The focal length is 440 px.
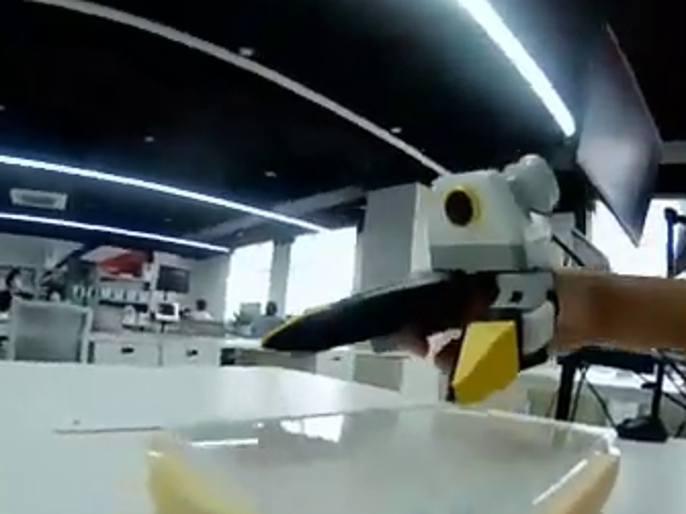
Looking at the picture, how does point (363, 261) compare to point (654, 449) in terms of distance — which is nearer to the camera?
point (654, 449)

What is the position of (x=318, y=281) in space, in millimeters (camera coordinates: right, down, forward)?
(-319, 316, 5615)

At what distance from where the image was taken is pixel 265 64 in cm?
293.0

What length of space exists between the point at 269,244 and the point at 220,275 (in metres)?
0.824

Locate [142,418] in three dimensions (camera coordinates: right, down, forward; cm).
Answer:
(-24.4, 18.2, 45.0)

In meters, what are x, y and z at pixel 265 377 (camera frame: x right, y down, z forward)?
(-0.186, 0.280, 0.979)

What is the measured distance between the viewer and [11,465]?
0.230 m

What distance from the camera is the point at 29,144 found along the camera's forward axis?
11.713 feet

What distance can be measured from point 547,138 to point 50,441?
4.176 m

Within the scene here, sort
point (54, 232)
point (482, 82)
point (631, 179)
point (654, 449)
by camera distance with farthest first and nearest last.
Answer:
point (54, 232) → point (482, 82) → point (631, 179) → point (654, 449)

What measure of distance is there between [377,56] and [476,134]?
1384mm

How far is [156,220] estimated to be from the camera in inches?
233.04

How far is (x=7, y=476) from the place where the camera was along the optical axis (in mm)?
209

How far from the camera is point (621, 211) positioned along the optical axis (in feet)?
2.913

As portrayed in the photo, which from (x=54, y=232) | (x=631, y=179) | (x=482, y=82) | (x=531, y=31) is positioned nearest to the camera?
(x=631, y=179)

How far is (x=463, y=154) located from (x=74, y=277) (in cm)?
499.0

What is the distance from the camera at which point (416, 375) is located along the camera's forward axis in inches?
171.54

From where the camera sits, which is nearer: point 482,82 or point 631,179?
point 631,179

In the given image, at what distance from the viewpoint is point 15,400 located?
0.426 meters

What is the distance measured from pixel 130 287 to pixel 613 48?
6.162 m

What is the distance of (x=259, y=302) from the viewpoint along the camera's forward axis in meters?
5.648

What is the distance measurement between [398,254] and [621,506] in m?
4.424

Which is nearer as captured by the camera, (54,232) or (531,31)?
(531,31)
